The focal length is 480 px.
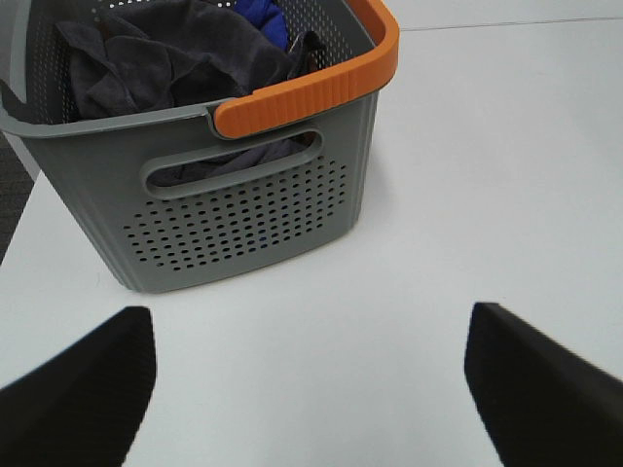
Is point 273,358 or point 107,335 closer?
point 107,335

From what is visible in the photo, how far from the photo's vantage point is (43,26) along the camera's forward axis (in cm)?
45.2

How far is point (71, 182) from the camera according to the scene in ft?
0.964

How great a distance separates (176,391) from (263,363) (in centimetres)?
6.6

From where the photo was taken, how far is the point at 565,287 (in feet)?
1.352

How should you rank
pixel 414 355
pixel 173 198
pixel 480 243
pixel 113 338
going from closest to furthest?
pixel 113 338 → pixel 173 198 → pixel 414 355 → pixel 480 243

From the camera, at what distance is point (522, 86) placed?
23.87 inches

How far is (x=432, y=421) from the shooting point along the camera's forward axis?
0.342 metres

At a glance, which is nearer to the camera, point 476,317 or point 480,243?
point 476,317

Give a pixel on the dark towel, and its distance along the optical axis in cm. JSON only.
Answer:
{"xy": [170, 58], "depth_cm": 51.5}

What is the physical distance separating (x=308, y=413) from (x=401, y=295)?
125 mm

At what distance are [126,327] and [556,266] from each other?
1.357 feet

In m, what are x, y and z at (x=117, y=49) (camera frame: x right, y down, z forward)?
(-0.196, -0.167, 0.495)

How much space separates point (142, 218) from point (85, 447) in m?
0.257

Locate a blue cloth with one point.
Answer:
[258,15]

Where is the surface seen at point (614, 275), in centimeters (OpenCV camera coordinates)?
(26.4, 5.5, 41.9)

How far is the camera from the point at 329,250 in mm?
442

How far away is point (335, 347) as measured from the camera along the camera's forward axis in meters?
0.379

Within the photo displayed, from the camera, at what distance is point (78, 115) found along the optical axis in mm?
471
